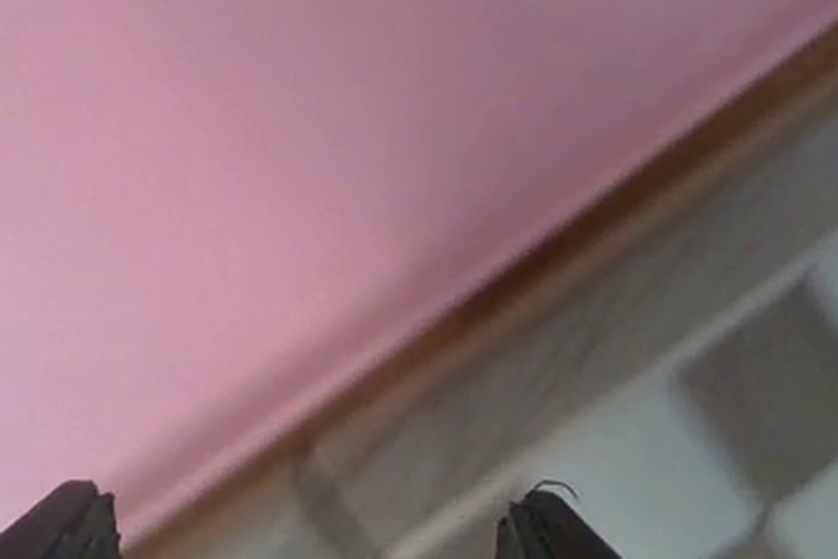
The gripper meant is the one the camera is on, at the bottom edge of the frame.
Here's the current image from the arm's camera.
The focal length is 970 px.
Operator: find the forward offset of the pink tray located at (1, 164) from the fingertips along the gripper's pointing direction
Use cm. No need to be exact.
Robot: approximately 9 cm
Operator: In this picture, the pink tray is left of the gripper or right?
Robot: left
